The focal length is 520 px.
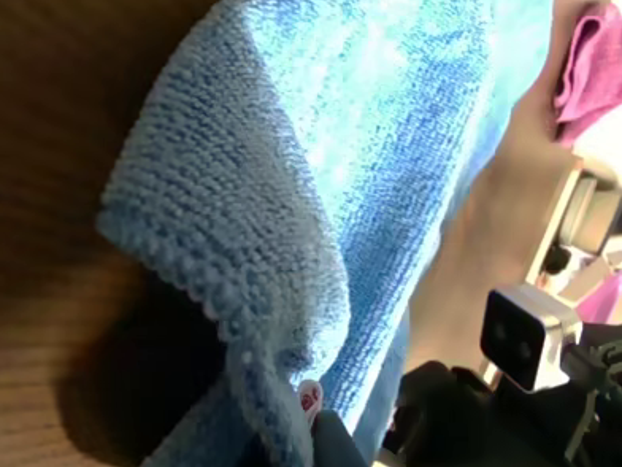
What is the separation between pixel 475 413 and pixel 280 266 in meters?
0.205

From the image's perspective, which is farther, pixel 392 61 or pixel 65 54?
pixel 392 61

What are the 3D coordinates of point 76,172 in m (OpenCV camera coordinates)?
(-0.041, -0.011, 0.090)

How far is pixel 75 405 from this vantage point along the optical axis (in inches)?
4.35

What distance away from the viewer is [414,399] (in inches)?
10.77

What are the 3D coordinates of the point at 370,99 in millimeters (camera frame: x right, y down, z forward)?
(16, -37, 144)

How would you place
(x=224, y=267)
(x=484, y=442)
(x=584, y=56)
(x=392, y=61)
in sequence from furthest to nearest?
(x=584, y=56), (x=484, y=442), (x=392, y=61), (x=224, y=267)

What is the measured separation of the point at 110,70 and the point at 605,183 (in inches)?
56.12

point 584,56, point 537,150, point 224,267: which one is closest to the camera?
point 224,267

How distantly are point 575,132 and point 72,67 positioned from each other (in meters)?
0.652

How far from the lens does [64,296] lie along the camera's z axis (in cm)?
9.7

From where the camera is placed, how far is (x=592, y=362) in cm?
24.5

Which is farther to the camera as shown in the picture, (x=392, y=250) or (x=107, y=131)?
(x=392, y=250)

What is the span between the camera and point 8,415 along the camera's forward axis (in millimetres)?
96

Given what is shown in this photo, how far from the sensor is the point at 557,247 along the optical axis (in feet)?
4.398

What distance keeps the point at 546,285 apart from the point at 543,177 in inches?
29.83

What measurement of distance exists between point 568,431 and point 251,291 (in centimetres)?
22.4

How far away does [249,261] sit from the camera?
84 millimetres

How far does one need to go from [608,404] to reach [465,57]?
195mm

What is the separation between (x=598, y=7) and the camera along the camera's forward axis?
503 millimetres

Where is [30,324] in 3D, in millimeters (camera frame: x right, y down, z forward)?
(-52, 17, 93)

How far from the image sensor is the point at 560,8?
395 mm

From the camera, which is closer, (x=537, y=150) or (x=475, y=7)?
(x=475, y=7)
